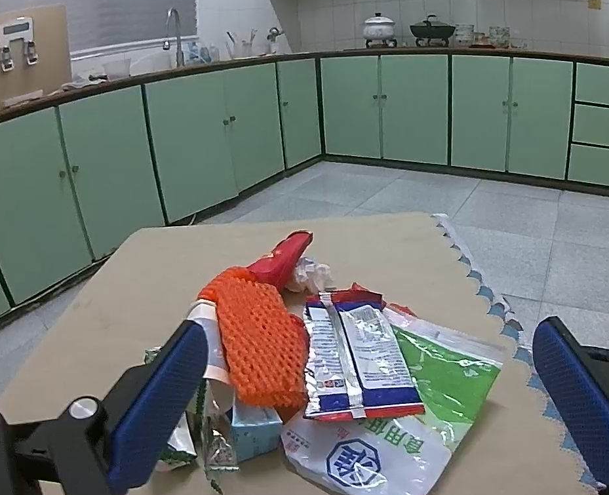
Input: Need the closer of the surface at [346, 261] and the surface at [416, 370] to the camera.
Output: surface at [416, 370]
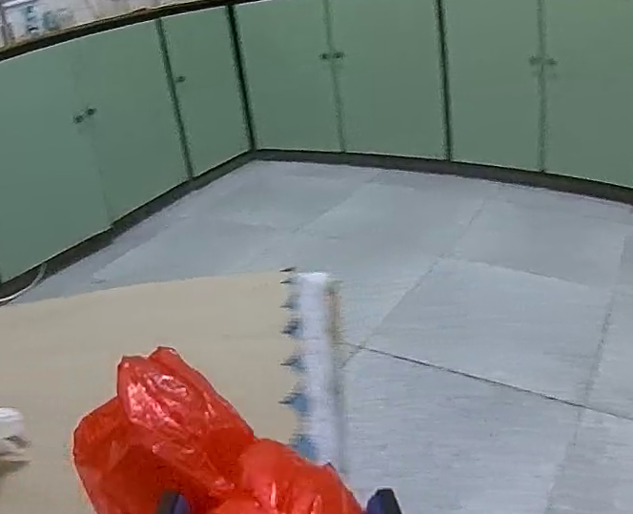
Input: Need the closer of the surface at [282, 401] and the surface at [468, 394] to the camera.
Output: surface at [282, 401]
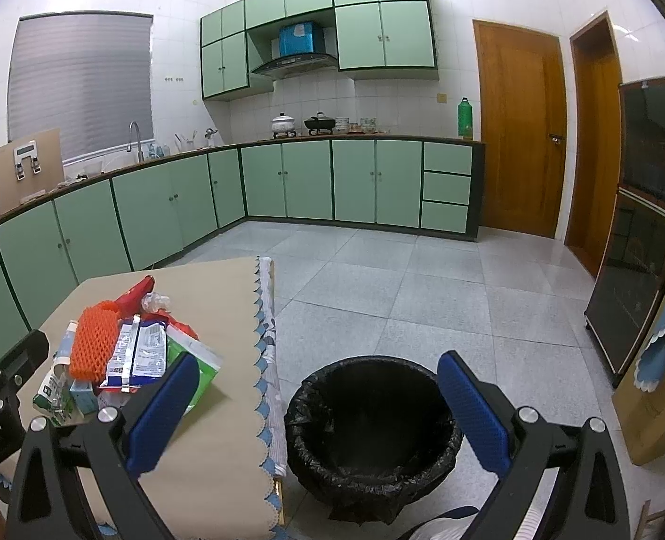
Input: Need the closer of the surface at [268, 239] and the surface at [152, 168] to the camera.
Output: surface at [152, 168]
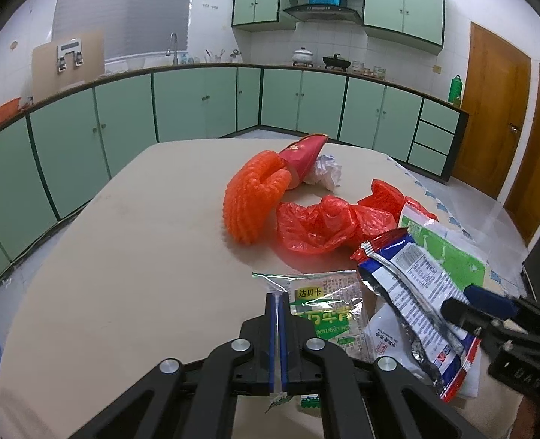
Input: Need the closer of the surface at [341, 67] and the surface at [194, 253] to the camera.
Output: surface at [194, 253]
